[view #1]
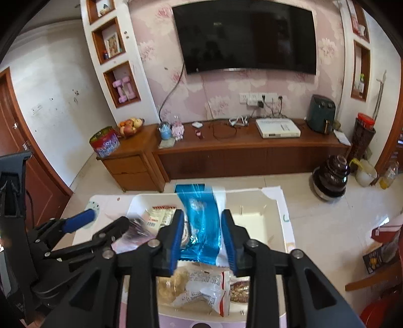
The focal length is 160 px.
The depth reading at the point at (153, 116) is 1264 millimeters.
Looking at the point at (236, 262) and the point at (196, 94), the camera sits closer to the point at (236, 262).
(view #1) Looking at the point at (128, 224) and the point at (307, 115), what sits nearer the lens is the point at (128, 224).
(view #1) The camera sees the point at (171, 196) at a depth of 332 millimeters.
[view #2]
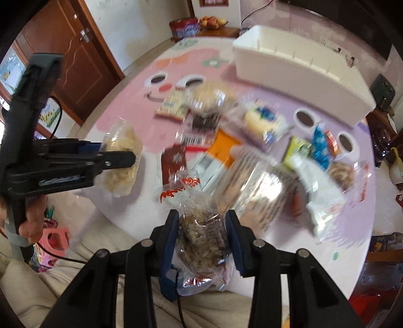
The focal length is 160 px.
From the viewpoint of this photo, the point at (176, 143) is 246 millimeters away.
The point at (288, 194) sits 151 millimeters from the camera.
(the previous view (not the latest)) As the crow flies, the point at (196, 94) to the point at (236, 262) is 1346 millimeters.
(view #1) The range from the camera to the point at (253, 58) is 865 millimeters.
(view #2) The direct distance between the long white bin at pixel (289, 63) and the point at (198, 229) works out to 288 millimeters.
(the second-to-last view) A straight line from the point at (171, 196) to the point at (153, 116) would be 1149 millimeters long.
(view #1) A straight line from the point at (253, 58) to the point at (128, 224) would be 1257 millimeters long.
